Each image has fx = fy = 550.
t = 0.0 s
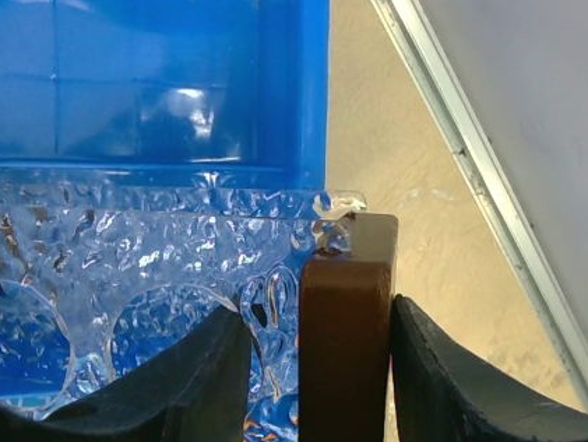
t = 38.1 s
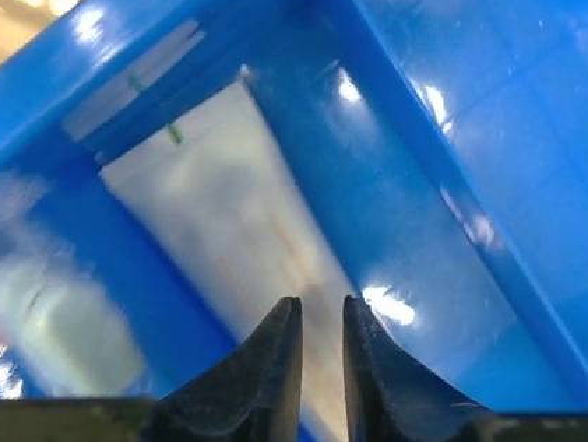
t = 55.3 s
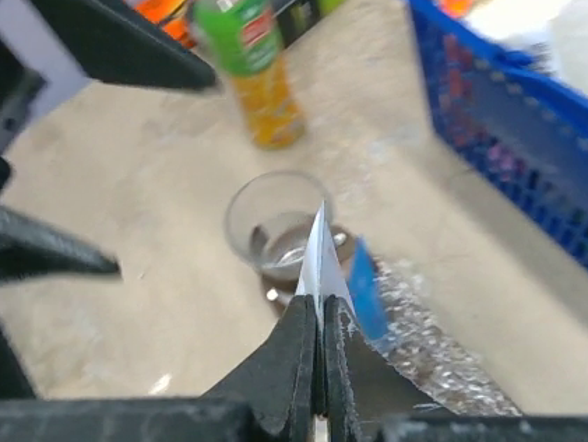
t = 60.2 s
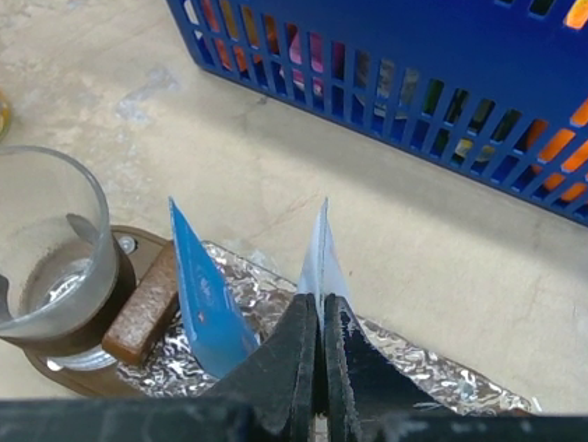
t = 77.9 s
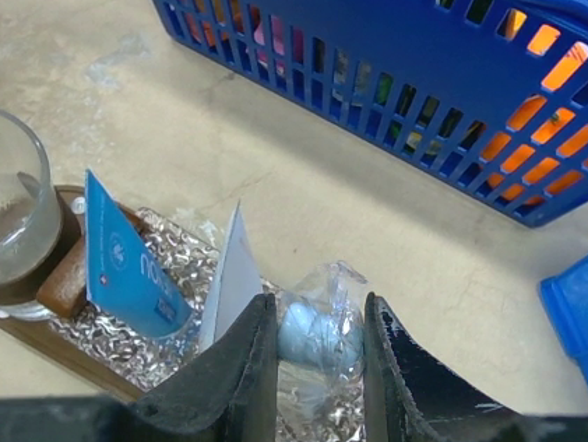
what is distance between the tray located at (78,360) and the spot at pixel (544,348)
11.4 inches
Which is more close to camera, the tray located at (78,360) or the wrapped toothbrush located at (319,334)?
the wrapped toothbrush
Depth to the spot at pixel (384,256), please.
15.0 inches
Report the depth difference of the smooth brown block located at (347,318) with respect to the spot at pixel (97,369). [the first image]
-1.2 inches
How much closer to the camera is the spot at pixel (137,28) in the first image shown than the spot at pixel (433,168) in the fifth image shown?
5.4 inches
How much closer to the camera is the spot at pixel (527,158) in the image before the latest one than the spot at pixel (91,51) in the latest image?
4.3 inches
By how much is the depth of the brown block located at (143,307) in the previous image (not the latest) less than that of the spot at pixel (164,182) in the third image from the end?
15.0 inches
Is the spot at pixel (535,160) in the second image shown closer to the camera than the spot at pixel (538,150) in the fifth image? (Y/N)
Y
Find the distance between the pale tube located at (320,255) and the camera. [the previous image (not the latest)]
5.1 inches
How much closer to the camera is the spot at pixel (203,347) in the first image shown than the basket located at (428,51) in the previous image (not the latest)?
7.5 inches
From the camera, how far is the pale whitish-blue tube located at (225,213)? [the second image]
6.5 inches
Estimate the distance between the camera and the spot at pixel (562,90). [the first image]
10.6 inches
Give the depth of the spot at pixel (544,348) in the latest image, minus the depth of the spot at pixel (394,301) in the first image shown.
8.8 inches
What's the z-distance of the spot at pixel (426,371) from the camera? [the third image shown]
14.9 inches
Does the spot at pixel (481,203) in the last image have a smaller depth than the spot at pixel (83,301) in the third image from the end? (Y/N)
Y
